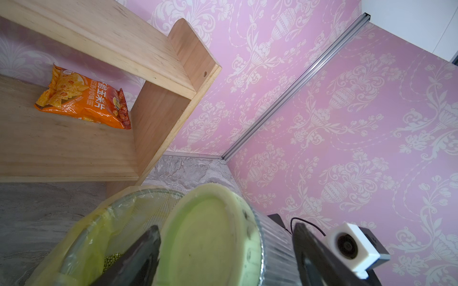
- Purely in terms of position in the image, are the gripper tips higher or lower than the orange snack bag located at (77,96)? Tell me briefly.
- In the image, the gripper tips appear lower than the orange snack bag located at (77,96).
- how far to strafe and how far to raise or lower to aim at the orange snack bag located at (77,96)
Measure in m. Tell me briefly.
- You'd go 0.289 m to the left and 0.019 m up.
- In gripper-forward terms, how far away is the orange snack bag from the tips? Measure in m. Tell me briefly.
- About 0.249 m along the axis.
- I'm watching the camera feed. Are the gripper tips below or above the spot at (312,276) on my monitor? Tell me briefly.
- In the frame, the gripper tips are above the spot at (312,276).
